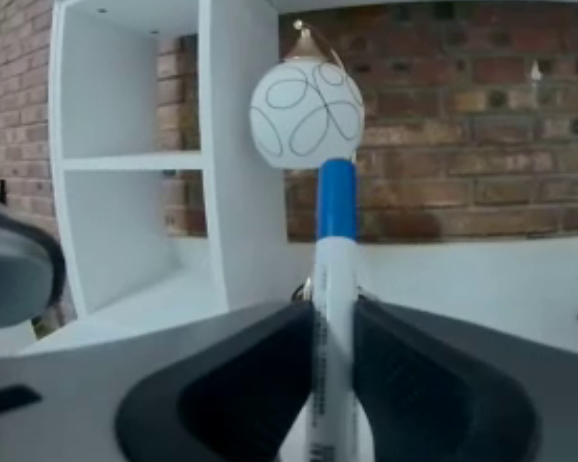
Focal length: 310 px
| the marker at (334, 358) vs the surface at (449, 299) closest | marker at (334, 358) |
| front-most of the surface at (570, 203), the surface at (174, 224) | surface at (570, 203) |
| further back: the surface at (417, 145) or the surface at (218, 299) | surface at (417, 145) |
